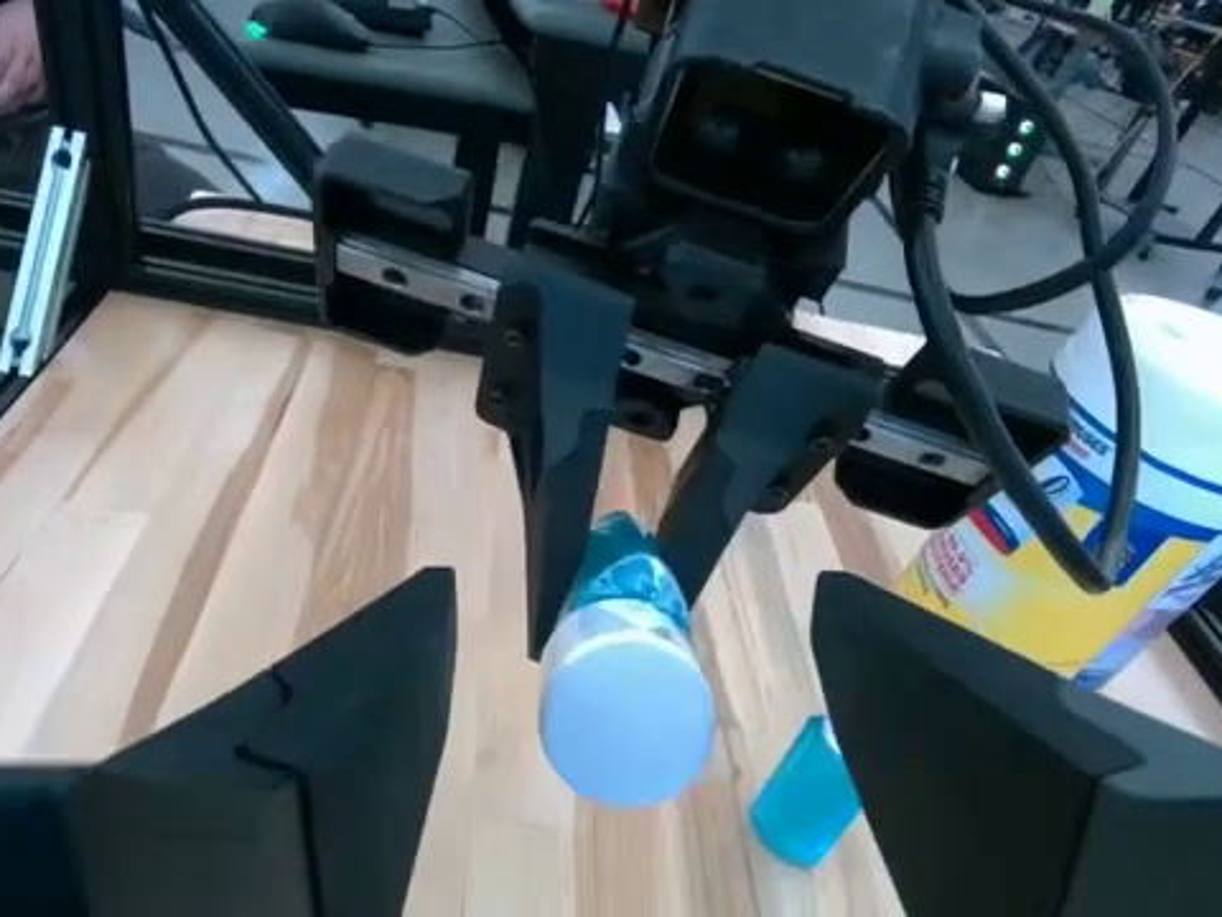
Of the white cap at (627, 704) and the small blue bottle at (803, 811), which lies nearer to the camera? The white cap
Tell me how wide the white cap at (627, 704) is. Approx. 2 cm
